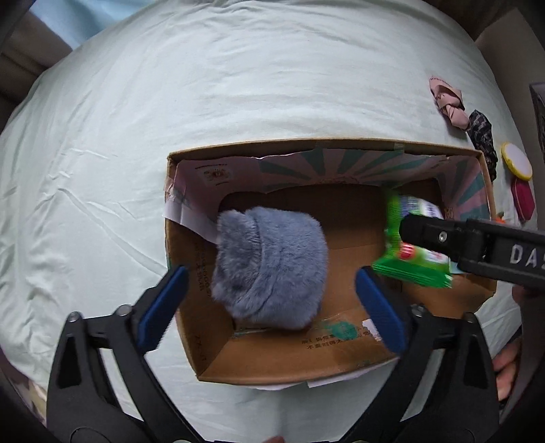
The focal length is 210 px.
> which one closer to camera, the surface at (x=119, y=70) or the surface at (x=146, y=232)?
the surface at (x=146, y=232)
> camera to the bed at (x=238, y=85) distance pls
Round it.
roughly 25 cm
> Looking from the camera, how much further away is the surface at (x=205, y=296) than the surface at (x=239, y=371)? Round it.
roughly 4 cm
